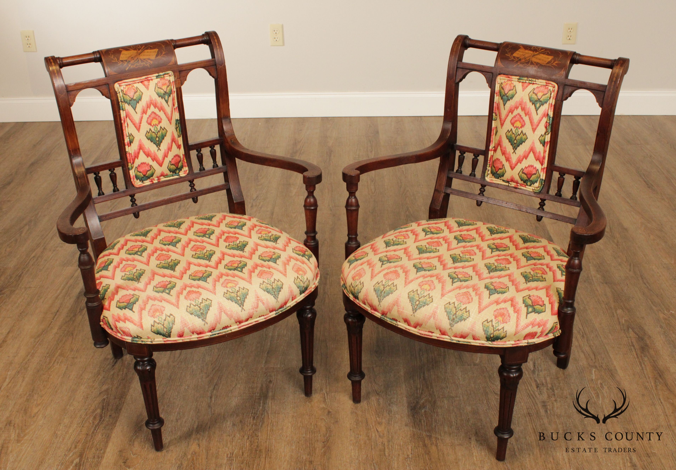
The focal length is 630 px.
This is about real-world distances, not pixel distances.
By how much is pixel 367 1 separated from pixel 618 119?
1604 mm

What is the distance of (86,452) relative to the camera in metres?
1.53

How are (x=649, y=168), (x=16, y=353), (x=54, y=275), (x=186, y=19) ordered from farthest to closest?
(x=186, y=19) → (x=649, y=168) → (x=54, y=275) → (x=16, y=353)

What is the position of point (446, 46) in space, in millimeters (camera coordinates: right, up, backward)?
(622, 1082, -3635)

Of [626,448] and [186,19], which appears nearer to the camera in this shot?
[626,448]

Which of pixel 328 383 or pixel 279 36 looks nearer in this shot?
pixel 328 383

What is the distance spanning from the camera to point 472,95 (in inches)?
147

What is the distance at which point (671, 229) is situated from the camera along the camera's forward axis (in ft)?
8.20

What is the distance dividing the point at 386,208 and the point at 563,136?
4.36ft

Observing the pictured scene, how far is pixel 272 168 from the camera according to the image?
127 inches

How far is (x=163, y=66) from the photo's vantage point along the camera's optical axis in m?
1.69

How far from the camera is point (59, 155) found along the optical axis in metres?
3.32

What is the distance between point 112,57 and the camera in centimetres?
164

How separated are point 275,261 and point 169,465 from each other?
543 millimetres

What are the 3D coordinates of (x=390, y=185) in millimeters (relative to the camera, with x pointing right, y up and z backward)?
(244, 229, -2924)

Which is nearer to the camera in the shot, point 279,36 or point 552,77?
point 552,77

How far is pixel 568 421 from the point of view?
160cm

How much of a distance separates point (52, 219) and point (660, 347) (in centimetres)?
231

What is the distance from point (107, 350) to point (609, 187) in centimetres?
223

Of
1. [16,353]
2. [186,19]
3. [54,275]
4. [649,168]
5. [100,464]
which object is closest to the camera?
[100,464]

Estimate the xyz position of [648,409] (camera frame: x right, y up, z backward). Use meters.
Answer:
(0.80, -0.45, -1.62)

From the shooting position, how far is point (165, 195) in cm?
294

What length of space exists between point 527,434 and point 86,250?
1.13m
